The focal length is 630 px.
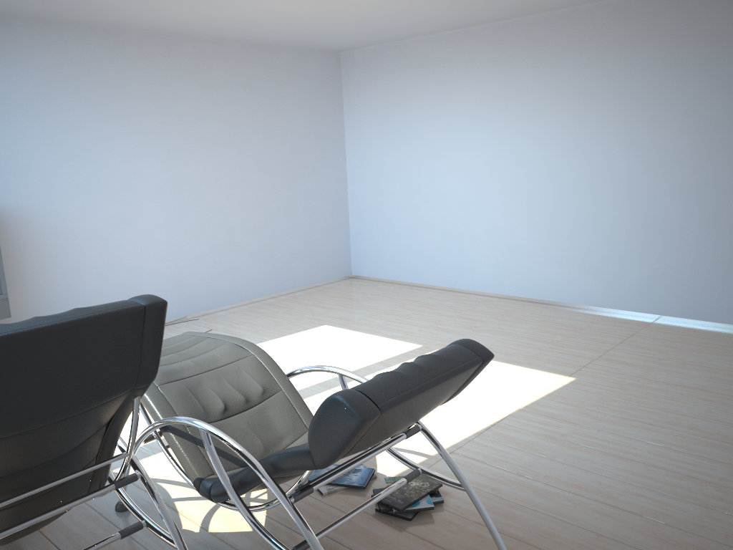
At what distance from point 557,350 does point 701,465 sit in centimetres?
197

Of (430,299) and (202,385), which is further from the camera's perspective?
(430,299)

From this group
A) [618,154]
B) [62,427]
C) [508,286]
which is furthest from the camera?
[508,286]

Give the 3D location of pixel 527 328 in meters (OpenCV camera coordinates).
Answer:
(1.50, 0.50, 5.90)

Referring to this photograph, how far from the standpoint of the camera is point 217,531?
291cm

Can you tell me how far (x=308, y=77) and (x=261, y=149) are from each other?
1164mm

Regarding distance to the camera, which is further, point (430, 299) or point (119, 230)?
point (430, 299)

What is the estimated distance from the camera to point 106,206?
6028mm

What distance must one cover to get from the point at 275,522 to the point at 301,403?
56cm

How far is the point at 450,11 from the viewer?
19.6 ft

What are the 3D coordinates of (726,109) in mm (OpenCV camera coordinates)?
(3018, -1385, 5327)

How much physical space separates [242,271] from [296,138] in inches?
69.5

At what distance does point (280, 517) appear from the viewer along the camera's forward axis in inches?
118

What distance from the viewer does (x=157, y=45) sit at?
246 inches

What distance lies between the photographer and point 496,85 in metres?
6.72

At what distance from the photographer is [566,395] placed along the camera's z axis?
4.29m

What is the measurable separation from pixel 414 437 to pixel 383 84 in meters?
5.14

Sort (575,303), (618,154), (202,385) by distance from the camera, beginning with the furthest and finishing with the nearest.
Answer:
(575,303), (618,154), (202,385)

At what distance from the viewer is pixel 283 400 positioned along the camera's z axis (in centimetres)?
314

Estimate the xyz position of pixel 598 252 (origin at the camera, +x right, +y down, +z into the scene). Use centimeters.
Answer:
(230, -22, 628)

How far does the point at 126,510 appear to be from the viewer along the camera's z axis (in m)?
3.12

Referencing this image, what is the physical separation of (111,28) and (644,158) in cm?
508

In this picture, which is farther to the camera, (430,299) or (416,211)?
(416,211)
